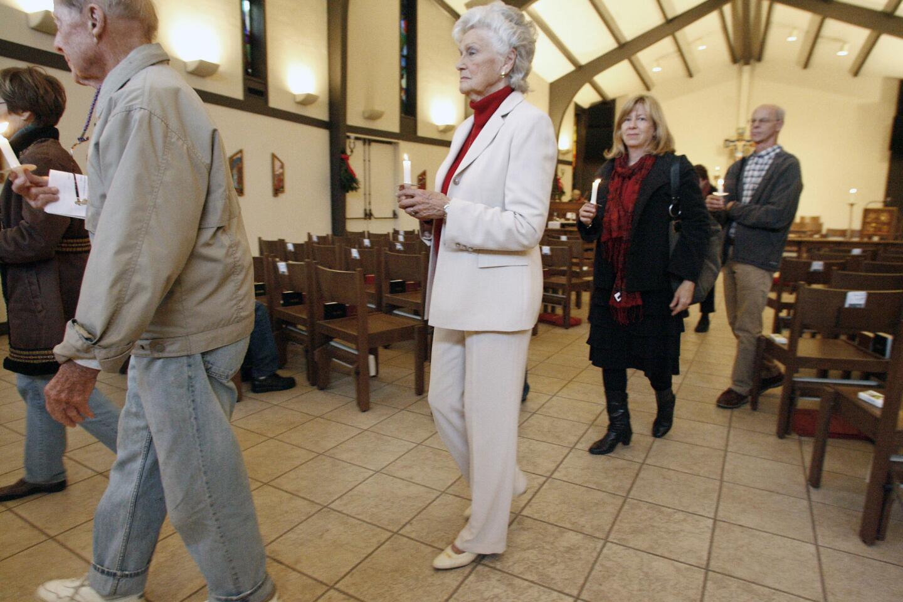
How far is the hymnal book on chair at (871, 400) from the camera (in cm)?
183.5
